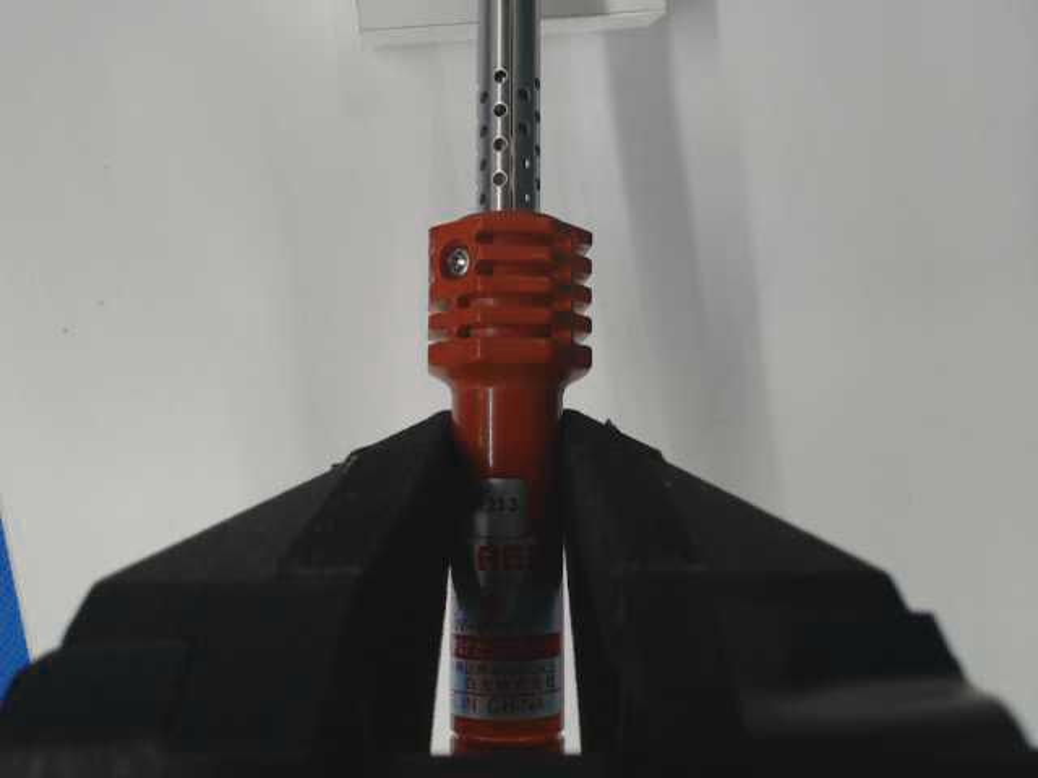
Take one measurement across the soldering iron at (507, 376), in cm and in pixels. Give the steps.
Physical size ≈ 2.0 cm
Edge pixels: (437, 376), (578, 376)
Apparent size = 578 - 437 = 141 px
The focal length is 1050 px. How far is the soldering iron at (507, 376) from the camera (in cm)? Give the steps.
Depth = focal length × physical size / apparent size = 1050 × 2.0 / 141 = 14.9 cm
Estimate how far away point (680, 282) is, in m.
0.21
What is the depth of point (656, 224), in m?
0.21
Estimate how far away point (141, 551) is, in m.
0.21
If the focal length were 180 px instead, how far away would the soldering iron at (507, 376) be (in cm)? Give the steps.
Depth = focal length × physical size / apparent size = 180 × 2.0 / 141 = 2.6 cm
